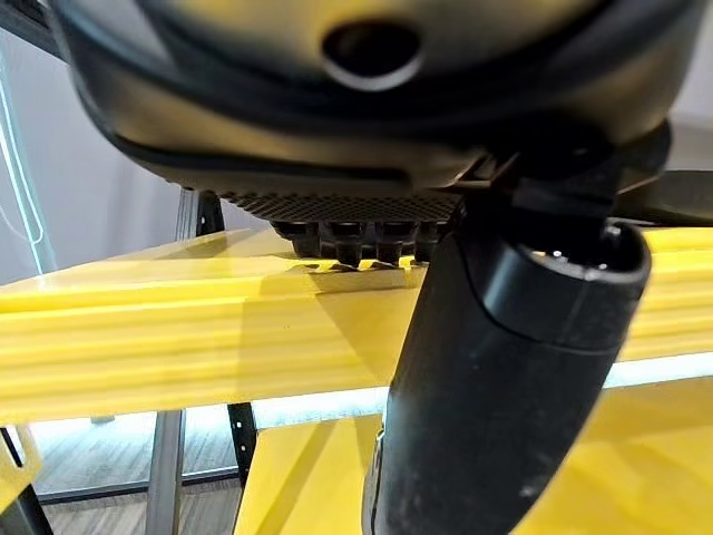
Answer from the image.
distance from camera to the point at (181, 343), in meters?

0.119 metres

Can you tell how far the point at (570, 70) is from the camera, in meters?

0.046 metres

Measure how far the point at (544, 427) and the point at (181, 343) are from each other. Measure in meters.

0.114 metres

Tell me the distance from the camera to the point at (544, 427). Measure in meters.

0.070 metres

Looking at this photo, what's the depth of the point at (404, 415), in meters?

0.084 metres

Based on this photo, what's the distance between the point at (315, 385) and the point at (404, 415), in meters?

0.050 metres

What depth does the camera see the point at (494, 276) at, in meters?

0.064 metres

